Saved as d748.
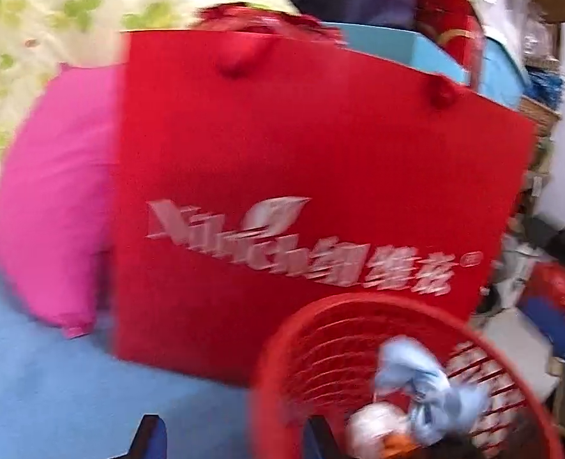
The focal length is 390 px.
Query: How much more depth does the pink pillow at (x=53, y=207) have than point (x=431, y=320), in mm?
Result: 105 millimetres
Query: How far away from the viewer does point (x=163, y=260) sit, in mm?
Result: 312 millimetres
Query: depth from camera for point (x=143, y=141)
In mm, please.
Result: 278 millimetres
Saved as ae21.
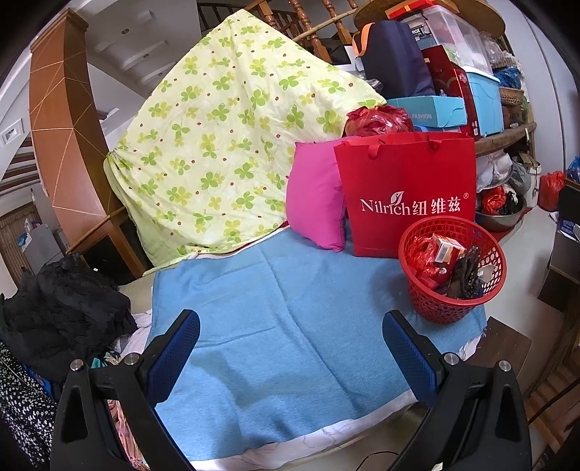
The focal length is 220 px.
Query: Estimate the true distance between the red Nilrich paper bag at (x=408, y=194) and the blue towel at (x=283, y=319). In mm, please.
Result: 438 millimetres
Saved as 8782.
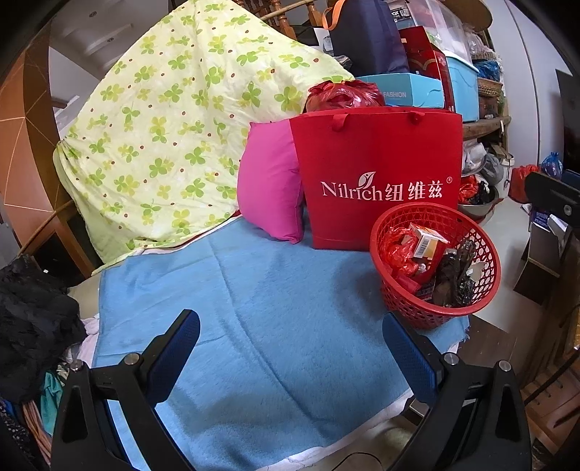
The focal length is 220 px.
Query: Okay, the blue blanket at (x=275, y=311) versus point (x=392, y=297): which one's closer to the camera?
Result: Point (x=392, y=297)
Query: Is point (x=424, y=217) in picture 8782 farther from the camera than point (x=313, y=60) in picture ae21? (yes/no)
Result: No
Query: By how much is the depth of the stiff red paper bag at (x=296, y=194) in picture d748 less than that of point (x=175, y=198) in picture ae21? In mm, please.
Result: 850 millimetres
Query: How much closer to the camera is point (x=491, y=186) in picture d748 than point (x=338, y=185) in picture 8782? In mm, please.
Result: 159 millimetres
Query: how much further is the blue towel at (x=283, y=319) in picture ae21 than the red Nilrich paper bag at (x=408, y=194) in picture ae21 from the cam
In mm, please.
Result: 113 millimetres
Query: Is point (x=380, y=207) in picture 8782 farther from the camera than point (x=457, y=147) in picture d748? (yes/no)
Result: Yes
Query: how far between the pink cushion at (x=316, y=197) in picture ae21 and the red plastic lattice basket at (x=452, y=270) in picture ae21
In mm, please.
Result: 497 millimetres
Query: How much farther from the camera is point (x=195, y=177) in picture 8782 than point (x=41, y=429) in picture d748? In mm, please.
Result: 735 millimetres
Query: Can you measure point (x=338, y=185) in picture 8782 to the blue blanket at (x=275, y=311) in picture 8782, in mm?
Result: 297 millimetres
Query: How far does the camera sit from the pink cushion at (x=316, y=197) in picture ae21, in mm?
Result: 732 millimetres
